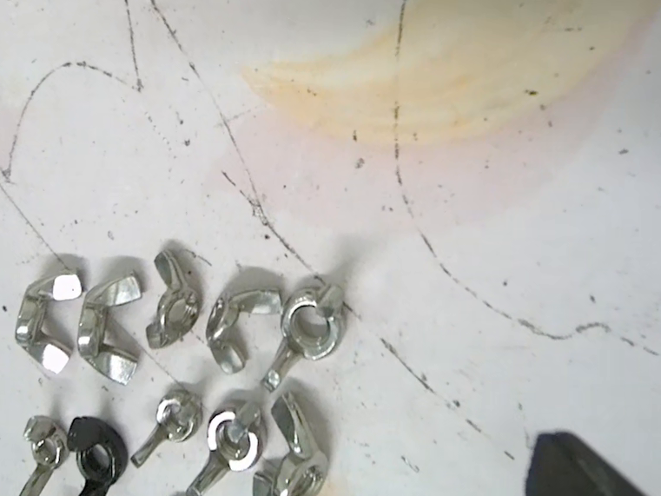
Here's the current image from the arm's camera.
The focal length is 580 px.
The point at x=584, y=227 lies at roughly 17.5 centimetres from the camera.
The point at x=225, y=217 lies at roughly 20.1 centimetres from the camera.
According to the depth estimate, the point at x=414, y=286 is 19.0 centimetres from the camera.
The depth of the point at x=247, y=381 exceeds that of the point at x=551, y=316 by 3.0 centimetres.
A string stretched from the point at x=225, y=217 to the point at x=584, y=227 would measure 11.0 centimetres.
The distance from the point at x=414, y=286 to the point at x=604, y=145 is 6.5 centimetres.
